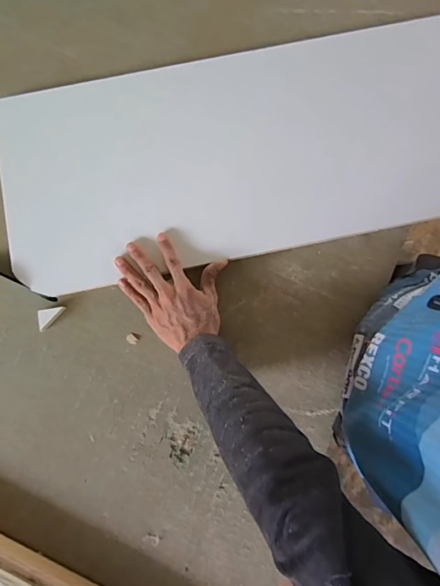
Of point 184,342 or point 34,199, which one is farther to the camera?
point 34,199

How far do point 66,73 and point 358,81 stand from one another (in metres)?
0.48

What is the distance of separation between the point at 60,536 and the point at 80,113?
612 mm

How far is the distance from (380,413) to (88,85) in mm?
600

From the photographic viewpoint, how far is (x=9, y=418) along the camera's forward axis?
52.8cm

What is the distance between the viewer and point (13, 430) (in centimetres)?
52.9

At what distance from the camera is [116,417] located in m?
0.55

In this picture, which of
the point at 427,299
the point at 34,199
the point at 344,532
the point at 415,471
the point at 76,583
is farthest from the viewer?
the point at 34,199

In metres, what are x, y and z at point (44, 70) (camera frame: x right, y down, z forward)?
(-0.289, -0.365, 0.597)

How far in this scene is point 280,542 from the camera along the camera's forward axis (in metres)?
0.34

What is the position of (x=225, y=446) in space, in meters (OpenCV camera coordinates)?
(0.004, 0.161, 0.416)

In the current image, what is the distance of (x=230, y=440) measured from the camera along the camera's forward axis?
41.3 cm

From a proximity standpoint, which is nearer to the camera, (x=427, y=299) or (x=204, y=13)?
(x=427, y=299)

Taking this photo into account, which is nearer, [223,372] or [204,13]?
[223,372]

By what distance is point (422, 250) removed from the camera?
1.37m

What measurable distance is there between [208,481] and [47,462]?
22.3cm

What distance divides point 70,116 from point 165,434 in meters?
0.51

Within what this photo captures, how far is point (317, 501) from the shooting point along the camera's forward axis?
0.33 meters

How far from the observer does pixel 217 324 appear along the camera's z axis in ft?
1.78

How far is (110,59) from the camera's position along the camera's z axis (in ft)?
2.00

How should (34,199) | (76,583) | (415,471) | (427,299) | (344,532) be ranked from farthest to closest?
(34,199), (76,583), (427,299), (415,471), (344,532)

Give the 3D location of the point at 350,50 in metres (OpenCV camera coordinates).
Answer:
(0.205, -0.388, 0.610)

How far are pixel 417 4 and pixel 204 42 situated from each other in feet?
1.19
